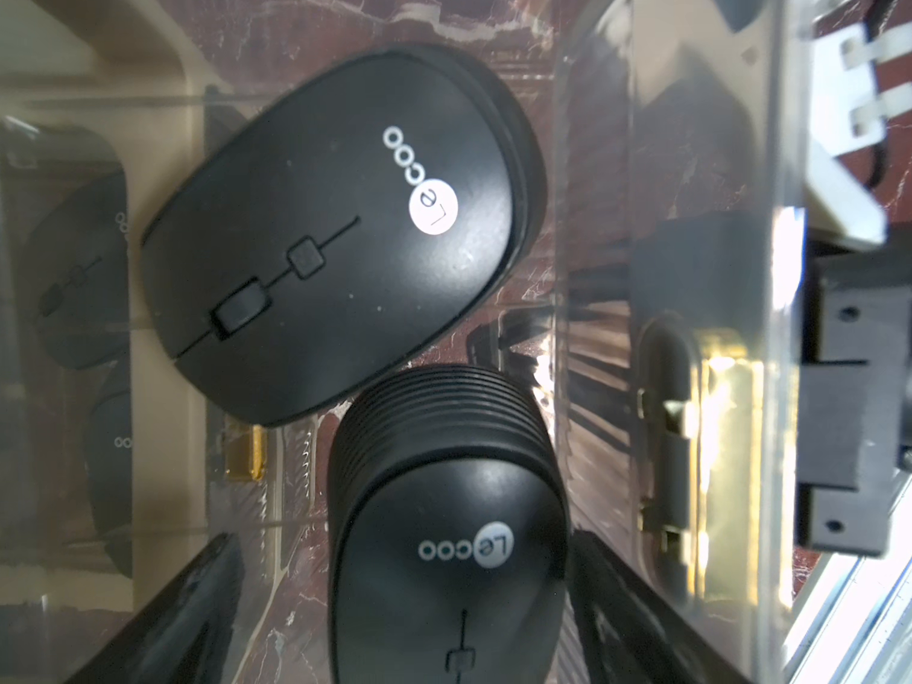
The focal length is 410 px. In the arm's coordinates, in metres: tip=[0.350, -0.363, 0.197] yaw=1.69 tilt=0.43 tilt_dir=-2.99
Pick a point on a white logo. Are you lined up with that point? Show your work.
White logo: pixel (490, 549)
Where the gripper would land: (403, 549)
Gap right in the picture ~ 0.019 m
Gap up in the picture ~ 0.006 m
Picture right, in the arm's axes = (cos(yaw), sin(yaw)) = (cos(1.69), sin(1.69)) = (-0.119, 0.993)
Picture up, in the arm's axes = (-sin(yaw), cos(yaw)) = (-0.993, -0.119)
Move = gap right * picture right + gap up * picture up = 0.019 * (-0.119, 0.993) + 0.006 * (-0.993, -0.119) = (-0.008, 0.018) m
New position = tip + move = (0.350, -0.363) + (-0.008, 0.018) = (0.342, -0.345) m
Length of the move = sqrt((-0.008)**2 + 0.018**2) = 0.01970 m
Lined up (within 0.02 m)? 0.01970 < 0.02, so yes
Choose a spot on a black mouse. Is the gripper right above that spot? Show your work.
Black mouse: pixel (353, 222)
Where the gripper would land: (403, 549)
Gap right in the picture ~ -0.009 m
Gap up in the picture ~ 0.070 m
Picture right, in the arm's axes = (cos(yaw), sin(yaw)) = (cos(1.69), sin(1.69)) = (-0.119, 0.993)
Picture up, in the arm's axes = (-sin(yaw), cos(yaw)) = (-0.993, -0.119)
Move = gap right * picture right + gap up * picture up = -0.009 * (-0.119, 0.993) + 0.070 * (-0.993, -0.119) = (-0.068, -0.017) m
New position = tip + move = (0.350, -0.363) + (-0.068, -0.017) = (0.282, -0.380) m
Length of the move = sqrt((-0.068)**2 + (-0.017)**2) = 0.070 m
Lined up (within 0.02 m)? 0.070 >= 0.02, so no
